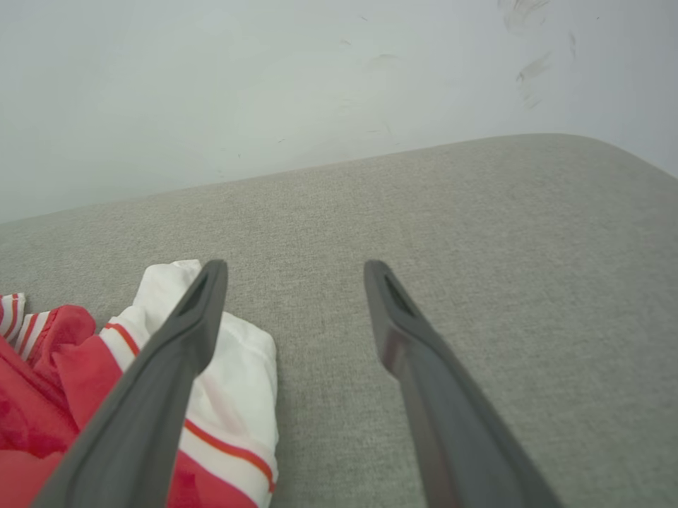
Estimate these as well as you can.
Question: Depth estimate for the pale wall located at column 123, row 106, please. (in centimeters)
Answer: about 45.1 cm

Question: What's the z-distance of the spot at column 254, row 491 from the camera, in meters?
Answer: about 0.116 m

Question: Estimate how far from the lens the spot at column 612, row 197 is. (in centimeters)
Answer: about 28.2 cm

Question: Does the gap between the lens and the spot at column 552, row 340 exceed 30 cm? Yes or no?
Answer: no

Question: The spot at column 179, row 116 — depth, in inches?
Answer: about 18.6 in

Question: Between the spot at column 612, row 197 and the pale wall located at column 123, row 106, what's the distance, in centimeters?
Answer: about 56.8 cm

